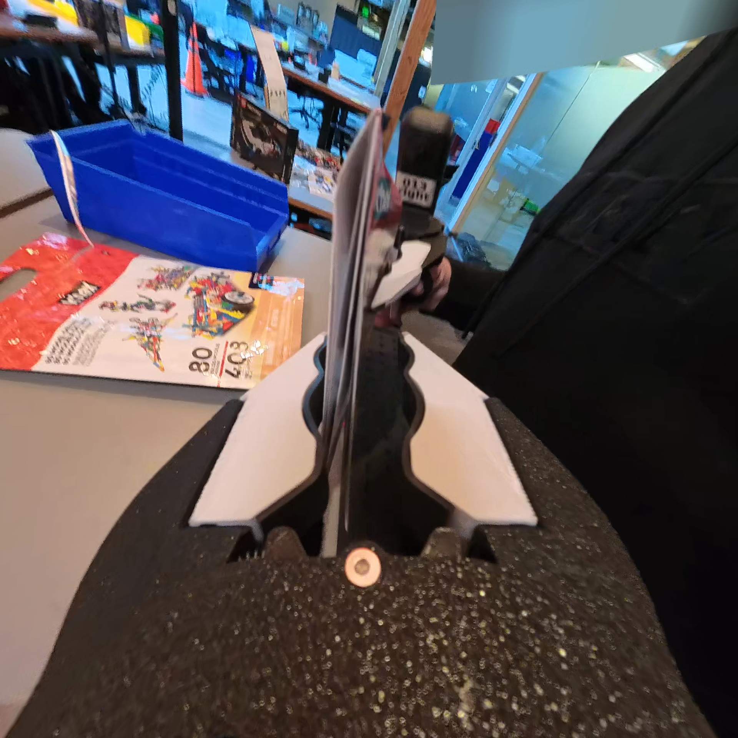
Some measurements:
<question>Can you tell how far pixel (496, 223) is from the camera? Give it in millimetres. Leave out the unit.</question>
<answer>4238</answer>
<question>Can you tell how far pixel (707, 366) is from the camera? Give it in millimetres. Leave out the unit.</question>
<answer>163</answer>
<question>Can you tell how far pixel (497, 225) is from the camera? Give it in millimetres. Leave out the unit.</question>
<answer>4259</answer>
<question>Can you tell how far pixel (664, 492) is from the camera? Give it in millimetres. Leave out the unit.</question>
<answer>171</answer>
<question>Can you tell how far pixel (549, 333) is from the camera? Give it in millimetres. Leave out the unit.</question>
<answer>245</answer>
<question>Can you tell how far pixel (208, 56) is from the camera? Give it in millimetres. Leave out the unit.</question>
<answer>4490</answer>
